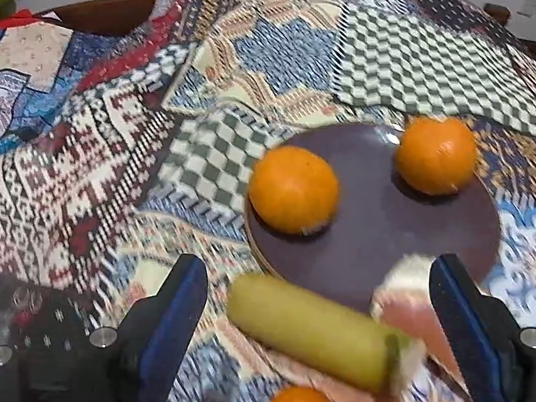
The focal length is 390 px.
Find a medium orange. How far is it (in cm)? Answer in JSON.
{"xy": [436, 154], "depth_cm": 28.4}
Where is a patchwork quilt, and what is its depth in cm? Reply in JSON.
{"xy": [107, 156], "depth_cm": 27.8}
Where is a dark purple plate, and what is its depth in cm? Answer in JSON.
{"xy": [383, 222], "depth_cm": 29.1}
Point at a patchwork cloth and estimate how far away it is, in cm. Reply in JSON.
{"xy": [411, 66], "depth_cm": 45.0}
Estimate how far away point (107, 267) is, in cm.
21.5
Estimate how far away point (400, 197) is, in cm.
30.7
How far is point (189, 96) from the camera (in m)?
0.364
